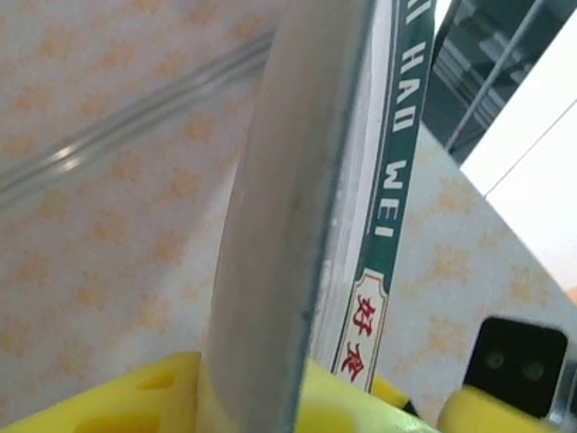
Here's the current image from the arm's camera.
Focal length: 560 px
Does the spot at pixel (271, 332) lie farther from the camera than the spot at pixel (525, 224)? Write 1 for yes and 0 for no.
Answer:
0
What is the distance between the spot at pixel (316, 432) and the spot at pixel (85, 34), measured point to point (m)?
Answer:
0.651
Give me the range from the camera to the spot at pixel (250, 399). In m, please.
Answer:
0.064
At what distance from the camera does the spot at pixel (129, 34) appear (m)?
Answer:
0.668
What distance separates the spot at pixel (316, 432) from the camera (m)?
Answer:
0.073
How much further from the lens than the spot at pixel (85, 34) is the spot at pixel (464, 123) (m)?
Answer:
2.612
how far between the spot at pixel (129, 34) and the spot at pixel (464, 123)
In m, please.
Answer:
2.845
